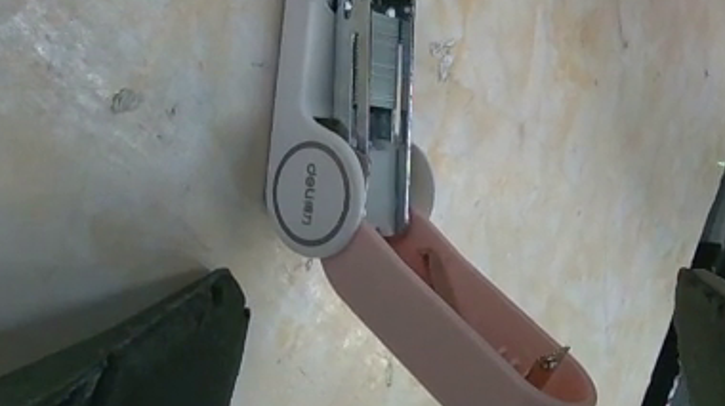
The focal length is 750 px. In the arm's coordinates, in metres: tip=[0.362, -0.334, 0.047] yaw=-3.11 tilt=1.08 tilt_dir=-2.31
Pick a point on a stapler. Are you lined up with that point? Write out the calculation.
Stapler: at (352, 182)
Going straight down, the gripper lands at: (457, 289)
Gap right in the image ~ -0.014 m
Gap up in the image ~ 0.022 m
Image right, in the arm's axes = (cos(yaw), sin(yaw)) = (cos(-3.11), sin(-3.11)) = (-1.000, -0.032)
Image up, in the arm's axes = (-sin(yaw), cos(yaw)) = (0.032, -1.000)
Move = gap right * image right + gap up * image up = -0.014 * (-1.000, -0.032) + 0.022 * (0.032, -1.000) = (0.015, -0.022) m
Target = tip + move = (0.362, -0.334) + (0.015, -0.022) = (0.377, -0.356) m
Distance to move = sqrt(0.015**2 + (-0.022)**2) = 0.027 m
Lined up (within 0.02 m)? 0.027 >= 0.02, so no
